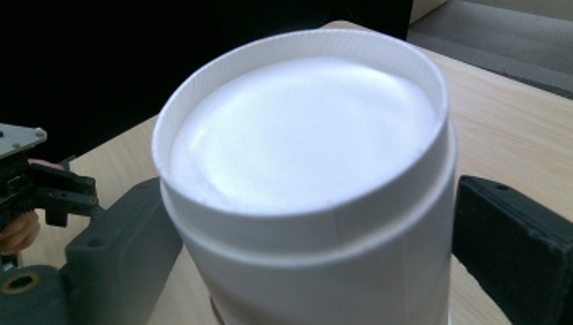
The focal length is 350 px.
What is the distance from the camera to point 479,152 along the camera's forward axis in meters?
0.373

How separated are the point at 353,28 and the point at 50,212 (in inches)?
20.66

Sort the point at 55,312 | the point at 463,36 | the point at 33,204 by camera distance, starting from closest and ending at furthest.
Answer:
the point at 55,312 < the point at 33,204 < the point at 463,36

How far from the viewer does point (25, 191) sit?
0.932 ft

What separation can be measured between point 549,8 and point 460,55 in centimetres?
39.3

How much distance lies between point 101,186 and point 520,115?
515mm

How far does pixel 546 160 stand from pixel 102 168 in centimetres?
52.5

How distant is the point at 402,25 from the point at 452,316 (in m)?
1.186

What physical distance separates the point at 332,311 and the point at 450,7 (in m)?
2.376

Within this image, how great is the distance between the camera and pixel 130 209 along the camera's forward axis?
3.08 inches

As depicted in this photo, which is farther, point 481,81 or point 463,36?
point 463,36

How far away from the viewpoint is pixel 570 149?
35.5 centimetres

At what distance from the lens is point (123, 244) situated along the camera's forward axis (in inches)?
2.64

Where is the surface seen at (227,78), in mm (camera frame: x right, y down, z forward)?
(-15, -22, 93)

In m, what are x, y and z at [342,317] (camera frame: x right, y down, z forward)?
(0.011, 0.031, 0.069)

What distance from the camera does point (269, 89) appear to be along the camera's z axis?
8.8 cm

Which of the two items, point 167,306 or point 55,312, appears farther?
point 167,306

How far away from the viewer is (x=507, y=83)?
0.444 meters

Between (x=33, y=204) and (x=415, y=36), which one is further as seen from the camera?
(x=415, y=36)

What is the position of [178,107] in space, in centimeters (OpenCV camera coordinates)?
(-2.6, -1.3, 8.5)

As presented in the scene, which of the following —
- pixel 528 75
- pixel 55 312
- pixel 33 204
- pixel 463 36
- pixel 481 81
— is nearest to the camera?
pixel 55 312

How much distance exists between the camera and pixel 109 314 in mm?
67

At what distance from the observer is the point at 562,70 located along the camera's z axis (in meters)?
1.497
